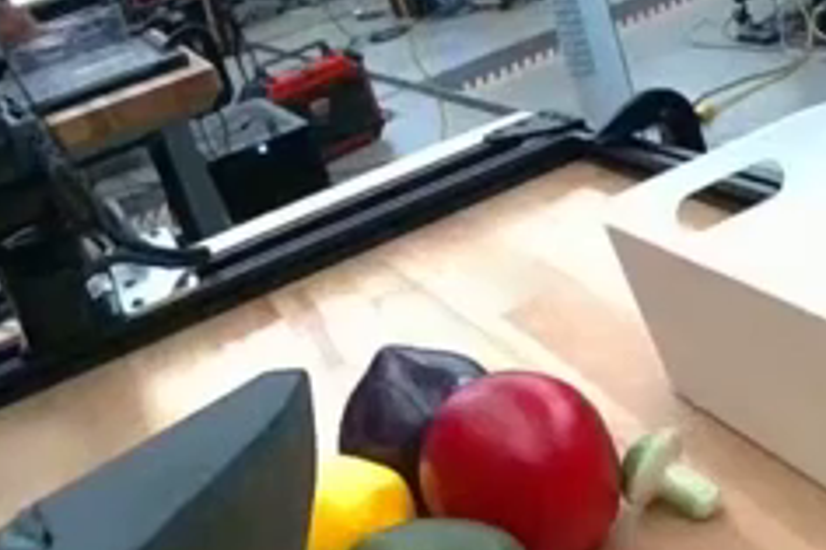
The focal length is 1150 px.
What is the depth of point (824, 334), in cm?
33.7
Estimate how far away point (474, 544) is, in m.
0.34
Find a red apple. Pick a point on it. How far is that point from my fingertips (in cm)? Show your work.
Where the fingertips would meet: pixel (634, 422), depth ≈ 10.9 cm
Red apple: pixel (519, 457), depth ≈ 37.5 cm
Forward = object depth − fingertip depth = 37.5 − 10.9 = 26.6 cm
Right of the fingertips ≈ -1.2 cm
Down from the fingertips ≈ 5.7 cm
Distance = √(forward² + right² + down²) = √(26.6² + (-1.2)² + 5.7²) = 27.2 cm
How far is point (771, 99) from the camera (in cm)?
374.7
